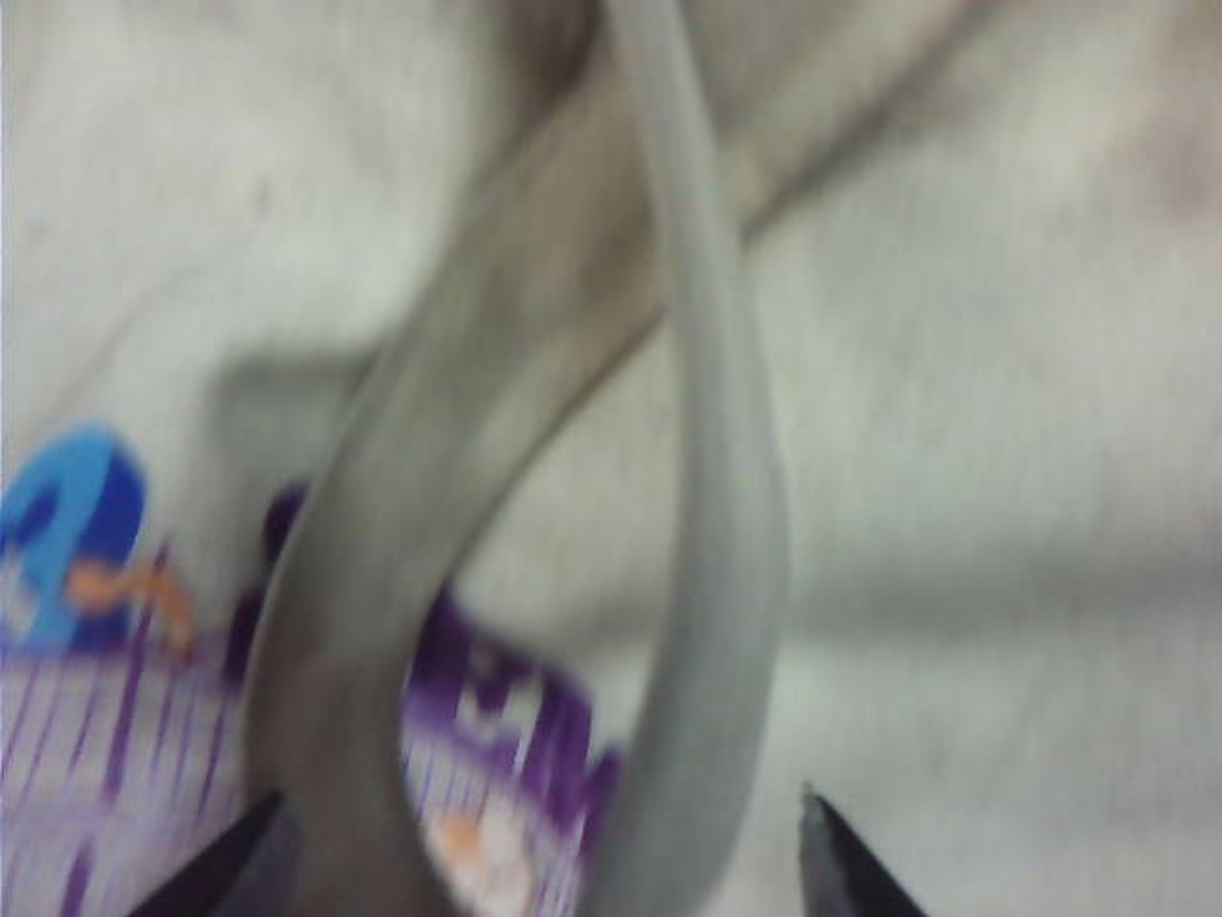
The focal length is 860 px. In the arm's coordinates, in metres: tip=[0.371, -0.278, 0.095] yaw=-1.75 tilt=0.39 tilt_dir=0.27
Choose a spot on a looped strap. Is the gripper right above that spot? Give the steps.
Looped strap: at (718, 478)
Where the gripper would land: (625, 644)
Error right in the image ≈ 0.014 m
Error up in the image ≈ 0.029 m
Image right, in the arm's axes = (cos(yaw), sin(yaw)) = (cos(-1.75), sin(-1.75)) = (-0.178, -0.984)
Image up, in the arm's axes = (-sin(yaw), cos(yaw)) = (0.984, -0.178)
Move = error right × image right + error up × image up = 0.014 × (-0.178, -0.984) + 0.029 × (0.984, -0.178) = (0.026, -0.019) m
Target = tip + move = (0.371, -0.278) + (0.026, -0.019) = (0.397, -0.297) m
Length of the move = √(0.026² + (-0.019)²) = 0.032 m
Lined up (within 0.02 m)? 0.032 ≥ 0.02, so no
